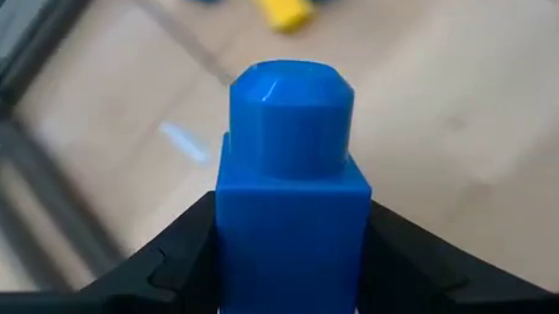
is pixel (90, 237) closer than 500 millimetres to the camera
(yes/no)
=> yes
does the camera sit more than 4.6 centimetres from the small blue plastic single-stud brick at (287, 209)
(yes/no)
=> yes
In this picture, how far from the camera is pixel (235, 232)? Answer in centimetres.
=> Its depth is about 8.3 centimetres.
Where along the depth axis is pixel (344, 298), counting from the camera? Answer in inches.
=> Somewhere near 3.5 inches.
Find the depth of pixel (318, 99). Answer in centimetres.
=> Estimated at 7.7 centimetres.
